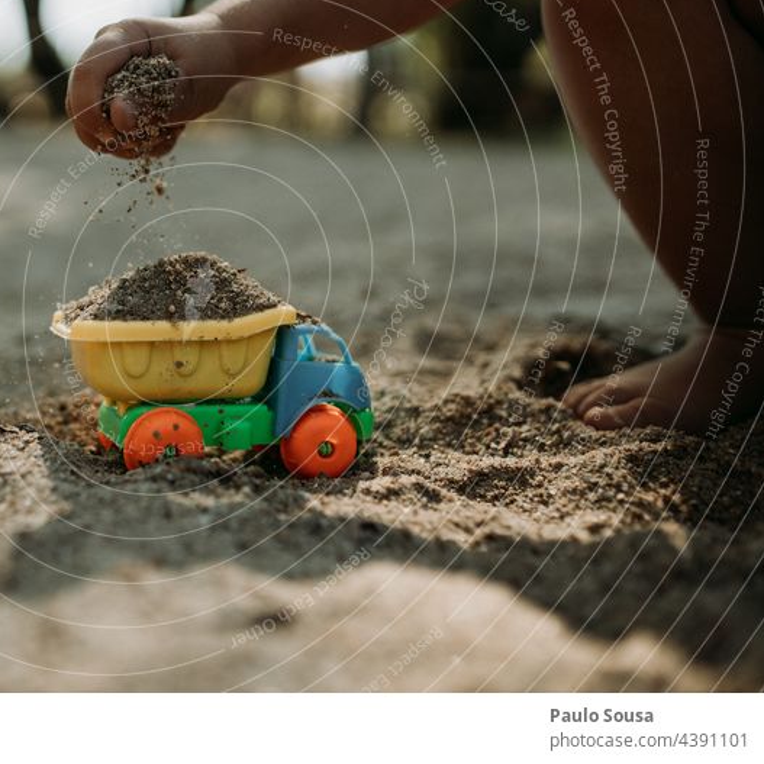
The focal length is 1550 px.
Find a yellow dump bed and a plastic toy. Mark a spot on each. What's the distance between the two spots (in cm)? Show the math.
Yellow dump bed: pixel (174, 357), depth ~ 76.9 cm
Plastic toy: pixel (223, 389), depth ~ 78.2 cm
Gap across the image ~ 3.0 cm
Depth gap = 78.2 - 76.9 = 1.3 cm
Total distance = sqrt(gap across the image**2 + depth gap**2) = sqrt(3.0**2 + 1.3**2) = 3.3 cm
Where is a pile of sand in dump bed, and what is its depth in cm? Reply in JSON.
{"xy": [176, 292], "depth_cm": 77.8}
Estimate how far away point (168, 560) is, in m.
0.68
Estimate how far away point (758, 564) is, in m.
0.70
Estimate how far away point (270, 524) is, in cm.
70.9
